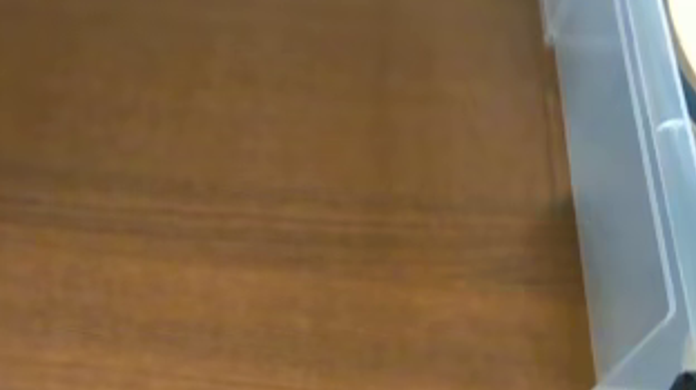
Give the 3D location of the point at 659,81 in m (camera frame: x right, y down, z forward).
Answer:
(0.113, -0.042, 0.264)

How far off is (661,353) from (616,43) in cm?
13.1

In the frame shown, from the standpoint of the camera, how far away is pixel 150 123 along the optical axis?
384 millimetres

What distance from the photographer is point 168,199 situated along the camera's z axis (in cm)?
36.6

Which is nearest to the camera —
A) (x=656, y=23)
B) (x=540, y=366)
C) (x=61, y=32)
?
(x=656, y=23)

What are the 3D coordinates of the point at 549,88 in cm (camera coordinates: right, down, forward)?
(11.7, -6.3, 42.2)

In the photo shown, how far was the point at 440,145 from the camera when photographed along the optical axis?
39.6 centimetres

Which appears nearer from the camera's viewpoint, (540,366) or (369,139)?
(540,366)

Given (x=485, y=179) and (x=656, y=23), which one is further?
(x=485, y=179)

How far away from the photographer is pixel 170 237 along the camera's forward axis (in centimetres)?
35.7

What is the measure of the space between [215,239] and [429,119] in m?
0.135

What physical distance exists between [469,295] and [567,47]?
14.7 centimetres

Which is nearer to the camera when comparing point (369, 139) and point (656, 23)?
point (656, 23)

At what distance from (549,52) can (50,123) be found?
28.8cm

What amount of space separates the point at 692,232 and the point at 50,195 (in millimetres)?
289

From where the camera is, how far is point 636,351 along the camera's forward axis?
11.56 inches

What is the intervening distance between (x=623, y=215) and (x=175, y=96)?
236mm

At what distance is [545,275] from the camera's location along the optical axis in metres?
0.368

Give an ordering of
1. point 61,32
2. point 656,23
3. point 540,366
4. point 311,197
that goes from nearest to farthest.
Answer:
point 656,23, point 540,366, point 311,197, point 61,32

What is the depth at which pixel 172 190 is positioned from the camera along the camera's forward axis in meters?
0.369

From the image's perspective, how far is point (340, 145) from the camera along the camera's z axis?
390mm

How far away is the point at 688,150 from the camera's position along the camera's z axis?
247mm

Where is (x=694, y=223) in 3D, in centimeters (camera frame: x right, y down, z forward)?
(11.1, 0.9, 23.7)
